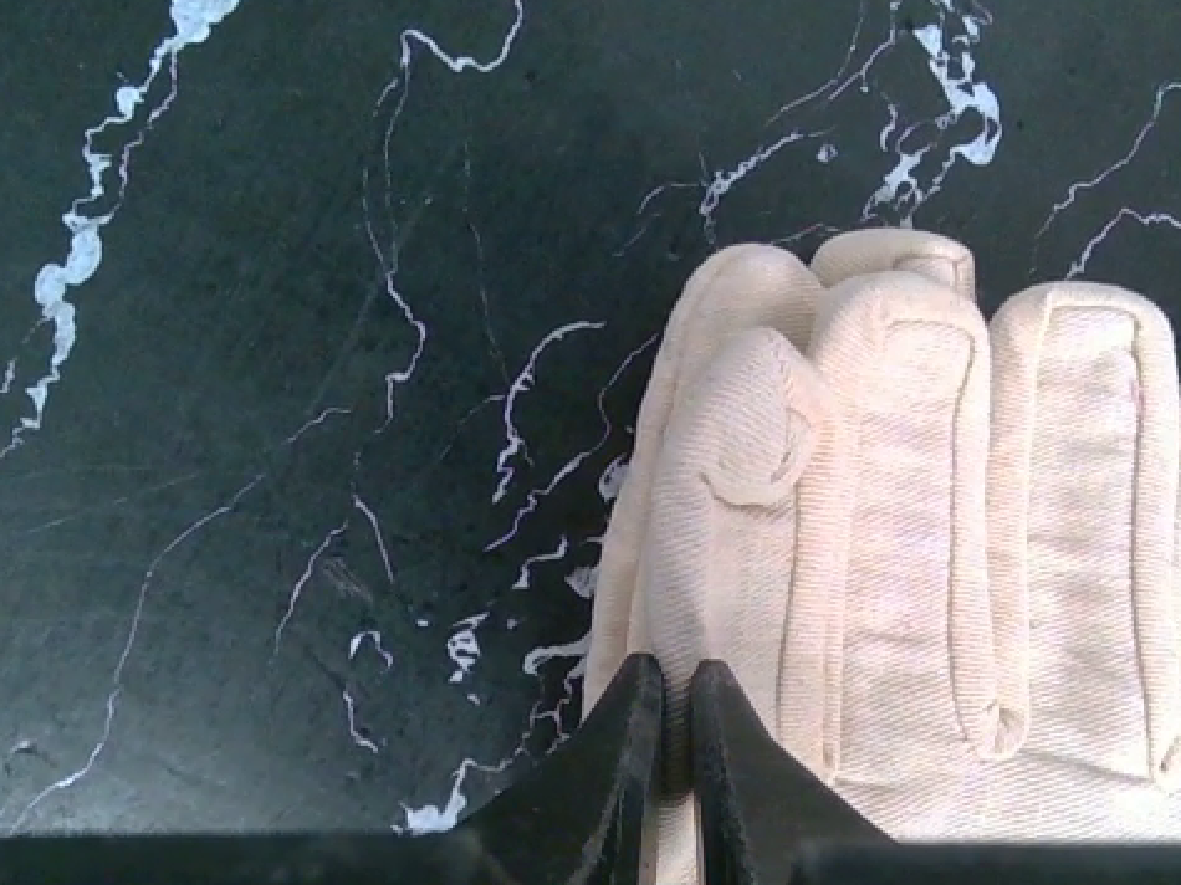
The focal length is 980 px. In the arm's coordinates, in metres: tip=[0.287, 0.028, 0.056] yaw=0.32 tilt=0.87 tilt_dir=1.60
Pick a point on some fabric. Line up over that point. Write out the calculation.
Fabric: pixel (985, 560)
Spot straight below the gripper: (624, 652)
Gap right in the picture: about 0.060 m
Gap up in the picture: about 0.017 m
Picture right, in the arm's axes = (cos(yaw), sin(yaw)) = (cos(0.32), sin(0.32)) = (0.949, 0.315)
Picture up, in the arm's axes = (-sin(yaw), cos(yaw)) = (-0.315, 0.949)
Move = gap right * picture right + gap up * picture up = 0.060 * (0.949, 0.315) + 0.017 * (-0.315, 0.949) = (0.052, 0.035) m
New position = tip + move = (0.287, 0.028) + (0.052, 0.035) = (0.339, 0.063) m
Length of the move = sqrt(0.052^2 + 0.035^2) = 0.063 m
Already lined up (within 0.02 m)? 0.063 >= 0.02, so no
